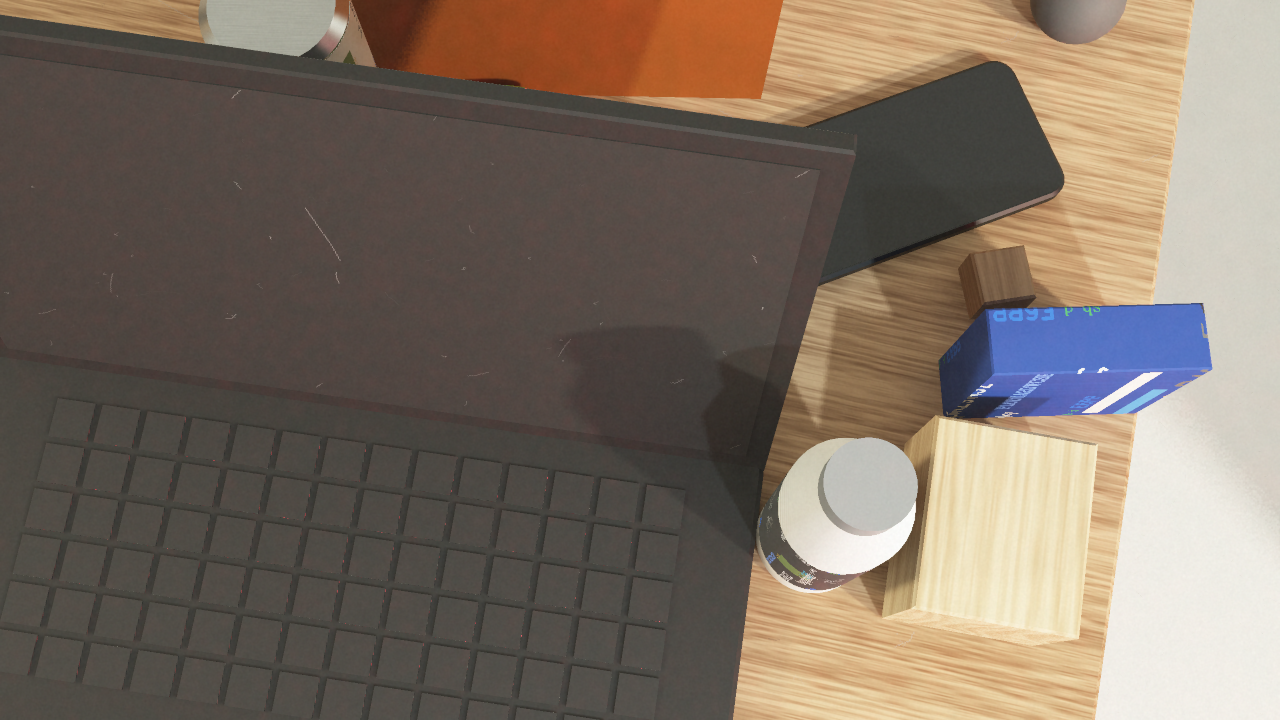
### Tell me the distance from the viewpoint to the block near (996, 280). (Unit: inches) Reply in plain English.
Depth: 22.4 in.

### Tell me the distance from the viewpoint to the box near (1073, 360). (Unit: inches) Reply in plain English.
Depth: 19.8 in.

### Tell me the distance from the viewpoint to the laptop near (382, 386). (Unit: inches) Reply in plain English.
Depth: 21.4 in.

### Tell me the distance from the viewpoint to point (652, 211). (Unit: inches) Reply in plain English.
Depth: 16.8 in.

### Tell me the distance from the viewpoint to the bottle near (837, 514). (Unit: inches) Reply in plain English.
Depth: 16.8 in.

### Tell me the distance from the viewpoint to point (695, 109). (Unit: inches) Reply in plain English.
Depth: 24.1 in.

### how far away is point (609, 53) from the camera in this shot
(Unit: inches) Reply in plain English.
22.6 in.

